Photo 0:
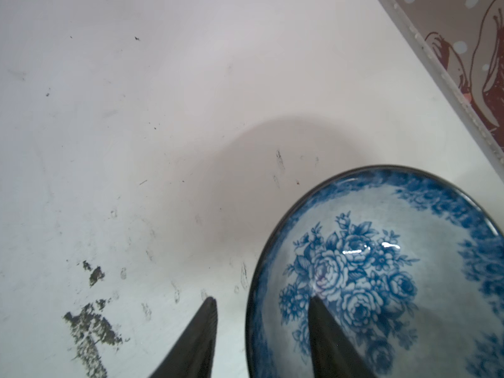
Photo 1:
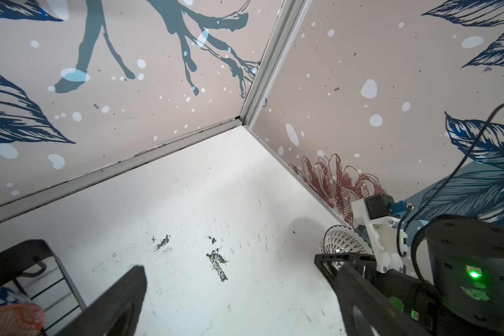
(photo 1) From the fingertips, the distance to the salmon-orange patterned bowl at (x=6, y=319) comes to 26.0 centimetres.
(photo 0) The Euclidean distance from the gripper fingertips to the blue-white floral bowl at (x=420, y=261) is 8.3 centimetres.
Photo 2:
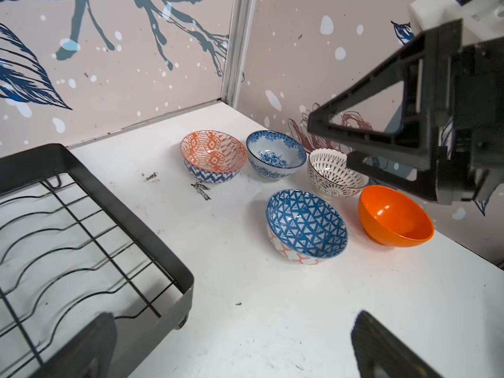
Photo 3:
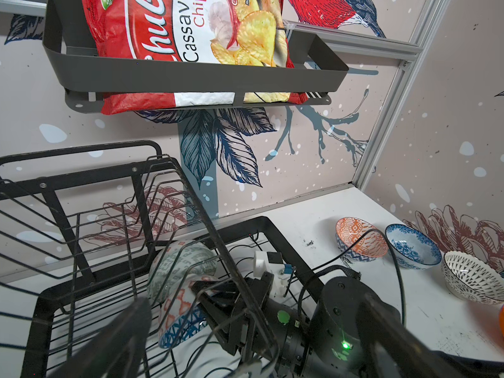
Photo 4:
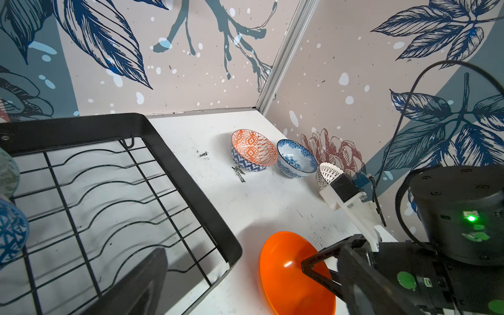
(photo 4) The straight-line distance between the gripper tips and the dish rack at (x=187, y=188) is 20.2 centimetres.
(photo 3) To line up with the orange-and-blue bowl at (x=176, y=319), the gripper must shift left.
